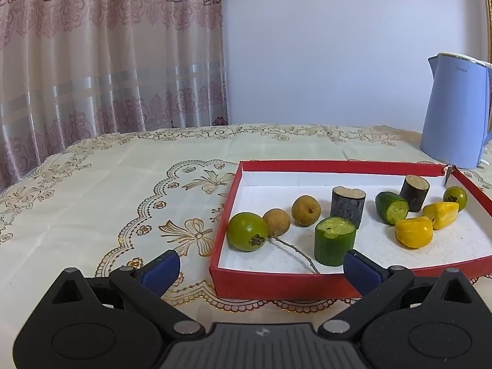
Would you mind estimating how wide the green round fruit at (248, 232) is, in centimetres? 3.6
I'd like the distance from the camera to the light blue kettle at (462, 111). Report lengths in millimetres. 371
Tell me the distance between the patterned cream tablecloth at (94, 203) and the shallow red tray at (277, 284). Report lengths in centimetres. 28.4
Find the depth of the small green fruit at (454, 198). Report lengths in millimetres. 249
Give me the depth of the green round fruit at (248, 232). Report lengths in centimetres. 20.8
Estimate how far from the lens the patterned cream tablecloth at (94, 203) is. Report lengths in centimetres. 30.0
